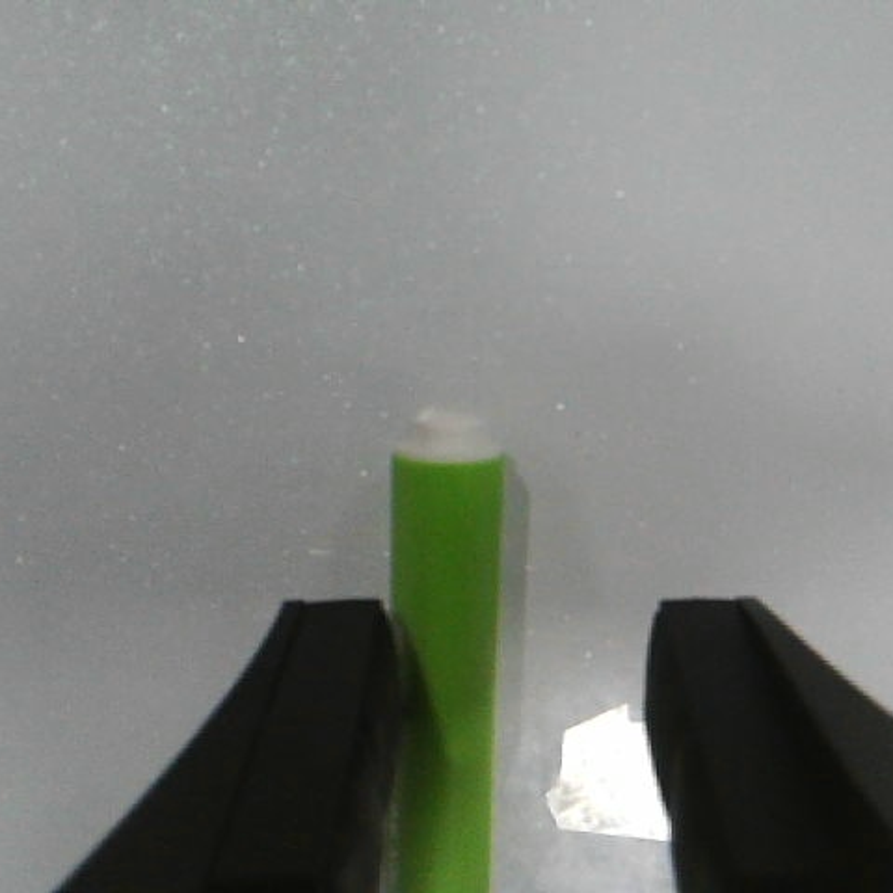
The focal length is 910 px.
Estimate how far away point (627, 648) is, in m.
0.14
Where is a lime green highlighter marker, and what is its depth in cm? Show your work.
Position in the image: (445, 469)
Endpoints: (407, 650), (495, 652)
Size in the image = √((495 - 407)² + (652 - 650)²) = 88 px
Actual size ≈ 1.2 cm
Distance = focal length · actual size / size in the image = 910 · 1.2 / 88 = 12.4 cm
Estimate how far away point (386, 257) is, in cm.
13.4
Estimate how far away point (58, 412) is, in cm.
13.5
